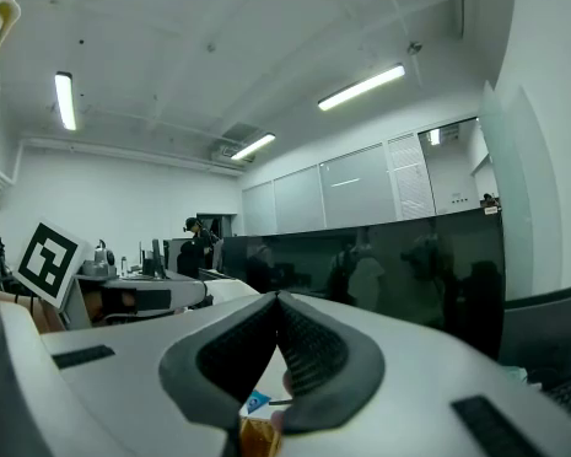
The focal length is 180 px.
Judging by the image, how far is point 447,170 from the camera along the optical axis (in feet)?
6.326

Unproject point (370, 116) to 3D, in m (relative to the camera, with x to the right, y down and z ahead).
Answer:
(1.327, -1.688, 2.380)

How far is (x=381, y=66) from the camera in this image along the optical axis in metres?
1.952

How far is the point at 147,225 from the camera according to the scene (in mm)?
3188

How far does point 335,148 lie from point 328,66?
1.284 m

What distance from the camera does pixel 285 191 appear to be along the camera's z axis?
3604 millimetres

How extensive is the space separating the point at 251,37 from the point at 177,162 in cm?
288.6

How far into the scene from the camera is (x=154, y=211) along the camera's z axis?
3.281 m

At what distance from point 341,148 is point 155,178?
3.739 metres

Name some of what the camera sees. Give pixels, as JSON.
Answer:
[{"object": "box", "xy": [256, 440]}]

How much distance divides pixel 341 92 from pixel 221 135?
2.634m

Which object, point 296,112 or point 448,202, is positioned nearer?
point 448,202

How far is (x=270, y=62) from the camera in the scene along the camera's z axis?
6.356 ft

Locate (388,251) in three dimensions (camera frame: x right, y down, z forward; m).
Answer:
(0.190, 0.046, 0.322)

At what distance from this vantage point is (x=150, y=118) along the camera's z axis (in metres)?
2.417

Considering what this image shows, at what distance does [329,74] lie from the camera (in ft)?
7.265

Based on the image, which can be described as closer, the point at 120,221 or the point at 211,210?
the point at 120,221

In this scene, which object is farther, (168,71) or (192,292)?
(168,71)
